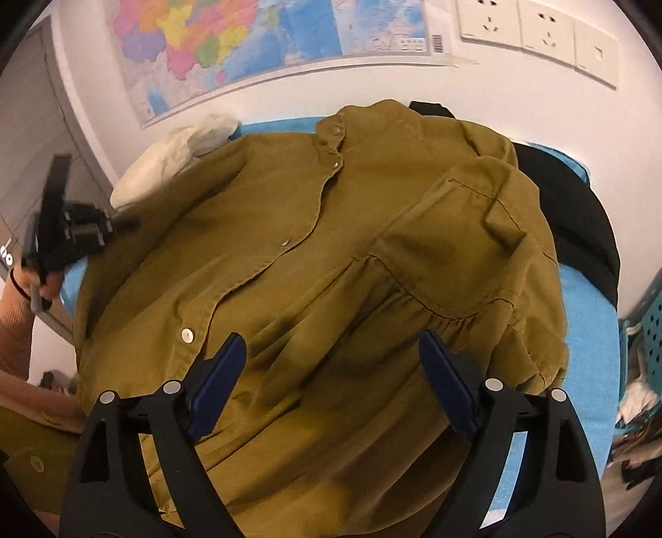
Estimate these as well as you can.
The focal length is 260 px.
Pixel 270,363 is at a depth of 15.5 centimeters.
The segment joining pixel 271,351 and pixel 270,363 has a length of 0.8 centimeters.
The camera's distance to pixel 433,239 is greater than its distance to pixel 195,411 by 11.5 centimeters.
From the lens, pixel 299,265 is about 19.5 centimeters away.
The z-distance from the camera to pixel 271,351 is 15.6 centimeters.
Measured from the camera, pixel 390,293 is 17.2 centimeters away.
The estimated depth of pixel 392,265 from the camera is 17.7 centimeters.
